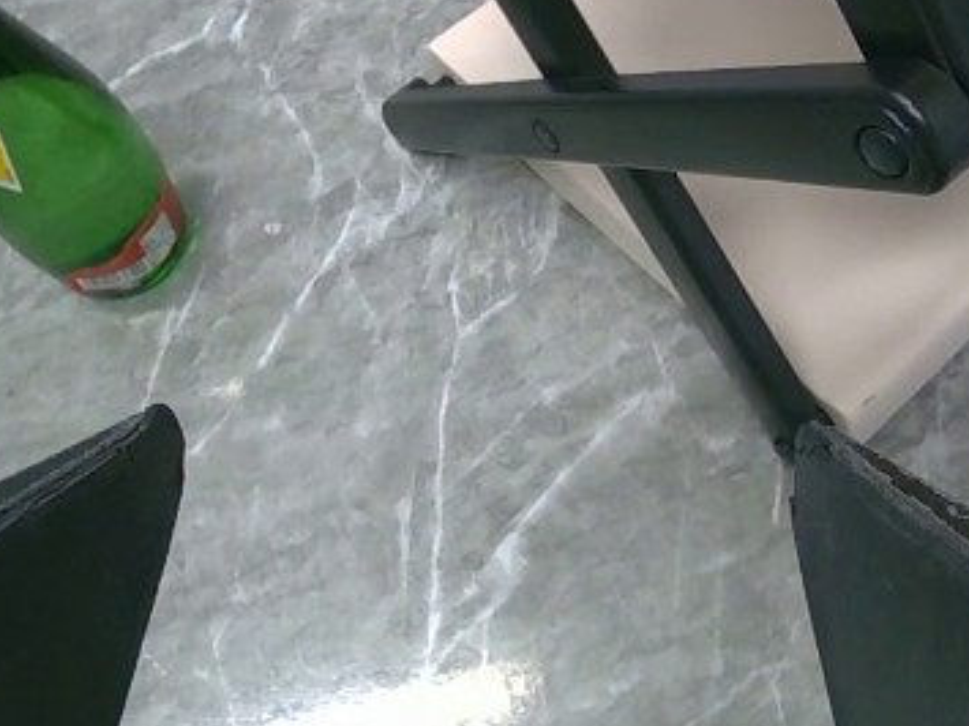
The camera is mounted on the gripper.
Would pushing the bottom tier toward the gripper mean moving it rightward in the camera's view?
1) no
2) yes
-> 1)
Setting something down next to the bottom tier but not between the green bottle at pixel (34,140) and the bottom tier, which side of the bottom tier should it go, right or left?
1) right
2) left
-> 1)
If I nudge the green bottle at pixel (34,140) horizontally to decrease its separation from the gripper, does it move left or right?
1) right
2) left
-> 1)
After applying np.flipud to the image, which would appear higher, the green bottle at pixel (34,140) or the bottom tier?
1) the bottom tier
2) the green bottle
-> 1)
